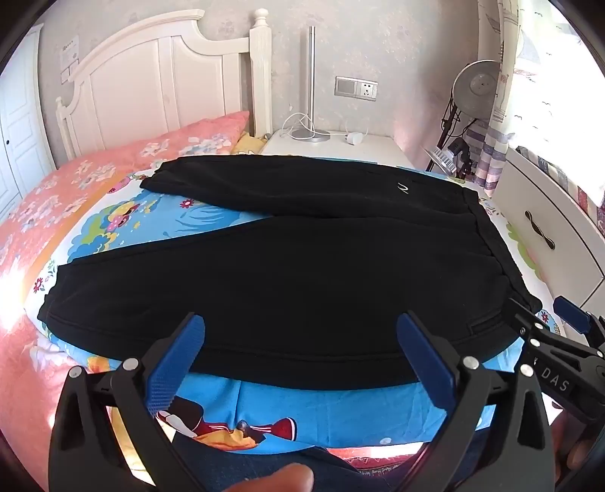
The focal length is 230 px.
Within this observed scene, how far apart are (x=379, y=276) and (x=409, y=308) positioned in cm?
5.7

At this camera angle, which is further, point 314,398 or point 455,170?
point 455,170

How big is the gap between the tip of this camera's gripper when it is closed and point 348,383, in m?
0.13

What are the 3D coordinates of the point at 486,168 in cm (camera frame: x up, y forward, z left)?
(25.7, 53.9, -59.1)

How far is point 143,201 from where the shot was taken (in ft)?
1.55

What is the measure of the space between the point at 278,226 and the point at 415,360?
295 millimetres

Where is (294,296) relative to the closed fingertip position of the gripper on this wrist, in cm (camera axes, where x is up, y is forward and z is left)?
(-2.1, 13.7, 0.9)

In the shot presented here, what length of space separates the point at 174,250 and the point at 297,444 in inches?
12.29

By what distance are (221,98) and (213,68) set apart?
0.15 m

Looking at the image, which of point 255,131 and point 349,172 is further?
point 255,131

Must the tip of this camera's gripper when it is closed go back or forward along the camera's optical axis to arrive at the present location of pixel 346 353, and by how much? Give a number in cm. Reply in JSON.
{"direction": "forward", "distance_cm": 8.8}

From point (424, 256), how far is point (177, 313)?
1.117ft

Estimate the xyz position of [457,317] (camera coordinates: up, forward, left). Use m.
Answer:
(-0.087, 0.238, -0.196)

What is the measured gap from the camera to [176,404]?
0.17 m

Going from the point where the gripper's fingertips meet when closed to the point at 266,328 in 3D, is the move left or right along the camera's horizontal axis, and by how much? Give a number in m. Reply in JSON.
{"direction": "left", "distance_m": 0.038}

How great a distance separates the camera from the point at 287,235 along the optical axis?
0.34 metres

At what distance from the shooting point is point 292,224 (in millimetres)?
354

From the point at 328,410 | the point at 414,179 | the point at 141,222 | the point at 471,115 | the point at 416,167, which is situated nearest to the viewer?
the point at 328,410

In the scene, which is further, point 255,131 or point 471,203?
point 255,131

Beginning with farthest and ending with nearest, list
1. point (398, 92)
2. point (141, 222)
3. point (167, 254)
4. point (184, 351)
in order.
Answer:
point (398, 92) > point (141, 222) > point (167, 254) > point (184, 351)

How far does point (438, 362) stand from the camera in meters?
0.07

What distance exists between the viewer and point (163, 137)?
79.2 centimetres

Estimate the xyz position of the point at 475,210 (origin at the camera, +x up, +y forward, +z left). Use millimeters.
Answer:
(81, 384, -363)

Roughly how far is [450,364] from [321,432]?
0.17 m

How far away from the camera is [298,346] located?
22.3 cm

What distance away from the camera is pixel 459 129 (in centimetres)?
69.1

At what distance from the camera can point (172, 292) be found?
266mm
